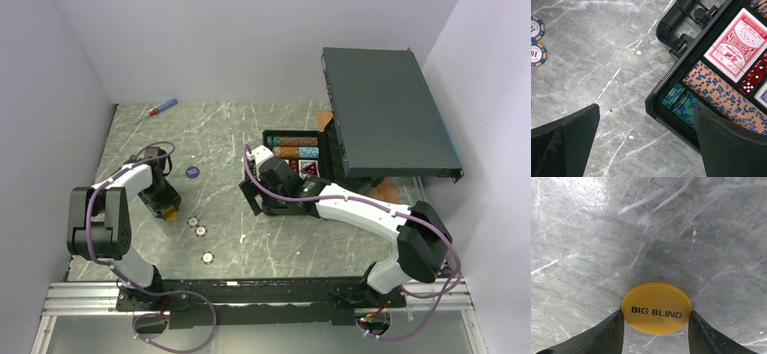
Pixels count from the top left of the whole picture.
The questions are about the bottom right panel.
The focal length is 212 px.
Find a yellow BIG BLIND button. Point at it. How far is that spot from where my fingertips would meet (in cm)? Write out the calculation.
Where the fingertips would meet: pixel (656, 313), depth ≈ 14.9 cm
Yellow BIG BLIND button: pixel (656, 298), depth ≈ 13.7 cm
Forward = object depth - fingertip depth = 13.7 - 14.9 = -1.2 cm
Right of the fingertips ≈ 0.0 cm
Down from the fingertips ≈ -1.1 cm
Distance = √(forward² + right² + down²) = √((-1.2)² + 0.0² + (-1.1)²) = 1.6 cm
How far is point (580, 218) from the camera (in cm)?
10.7
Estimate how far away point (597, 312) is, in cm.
15.1
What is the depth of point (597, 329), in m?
0.103
